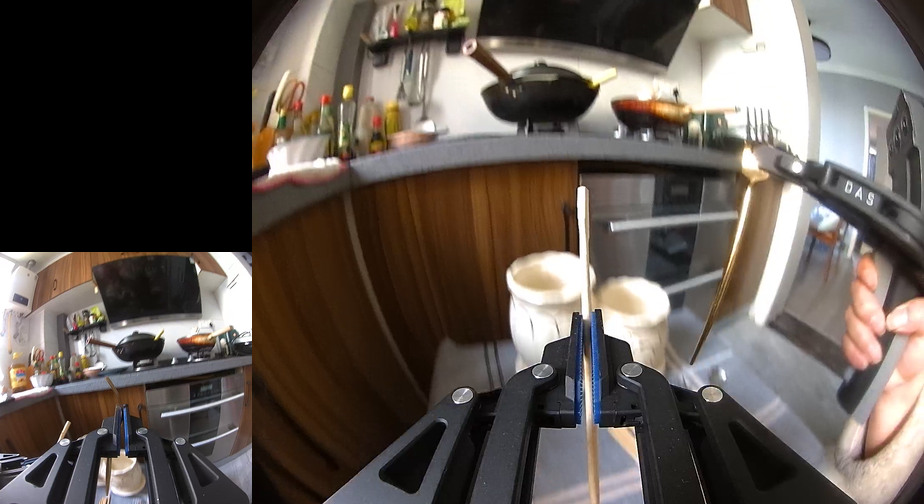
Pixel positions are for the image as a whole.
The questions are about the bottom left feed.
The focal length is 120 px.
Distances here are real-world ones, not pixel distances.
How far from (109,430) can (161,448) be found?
0.043 meters

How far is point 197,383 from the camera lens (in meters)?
0.473

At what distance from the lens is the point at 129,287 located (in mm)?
759

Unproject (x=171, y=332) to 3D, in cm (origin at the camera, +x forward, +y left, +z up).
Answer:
(98.7, -42.5, 42.1)

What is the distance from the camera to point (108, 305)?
2.833 ft

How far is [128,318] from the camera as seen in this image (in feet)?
3.125

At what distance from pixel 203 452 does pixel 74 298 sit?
60.29 inches

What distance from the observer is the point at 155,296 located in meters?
0.810

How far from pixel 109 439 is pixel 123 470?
190 millimetres

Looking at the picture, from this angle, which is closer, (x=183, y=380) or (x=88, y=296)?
(x=183, y=380)

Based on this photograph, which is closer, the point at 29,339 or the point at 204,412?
the point at 204,412

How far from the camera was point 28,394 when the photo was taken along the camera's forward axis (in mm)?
363

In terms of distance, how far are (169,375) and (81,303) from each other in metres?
1.069

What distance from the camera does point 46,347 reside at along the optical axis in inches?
34.53

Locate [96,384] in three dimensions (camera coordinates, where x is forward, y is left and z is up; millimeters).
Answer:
(507, 128, -27)

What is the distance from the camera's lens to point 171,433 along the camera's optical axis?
511 mm

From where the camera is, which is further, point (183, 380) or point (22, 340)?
point (22, 340)
